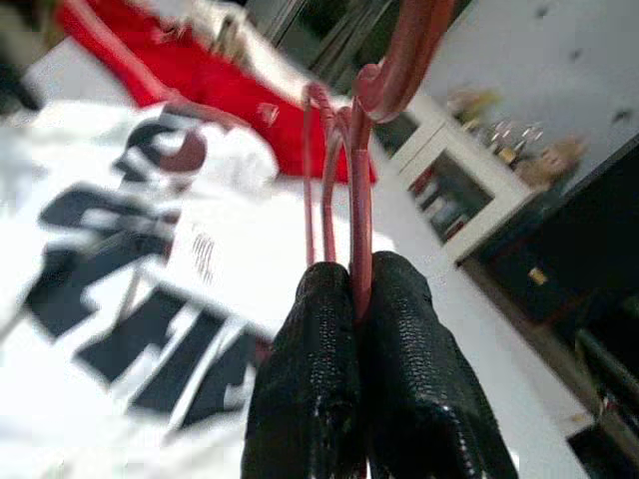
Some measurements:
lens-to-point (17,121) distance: 30.3cm
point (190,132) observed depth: 40.1cm
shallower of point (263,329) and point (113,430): Point (113,430)
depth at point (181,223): 33.1cm
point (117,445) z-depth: 18.4cm
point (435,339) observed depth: 6.4cm
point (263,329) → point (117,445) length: 12.9cm
